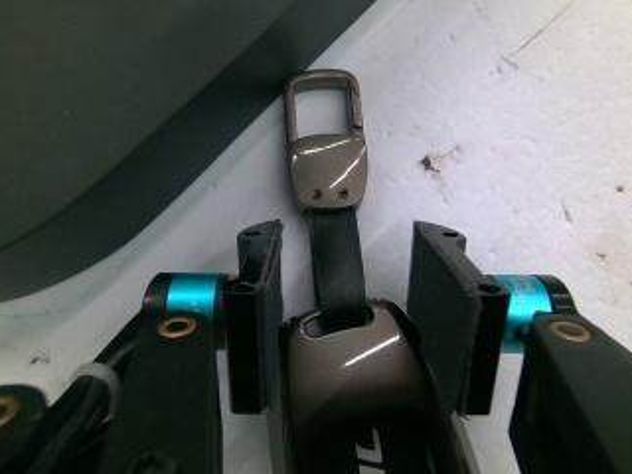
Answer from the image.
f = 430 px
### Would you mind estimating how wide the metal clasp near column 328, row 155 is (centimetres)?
Around 1.9cm across.

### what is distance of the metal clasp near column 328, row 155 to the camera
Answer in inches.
Roughly 4.3in.

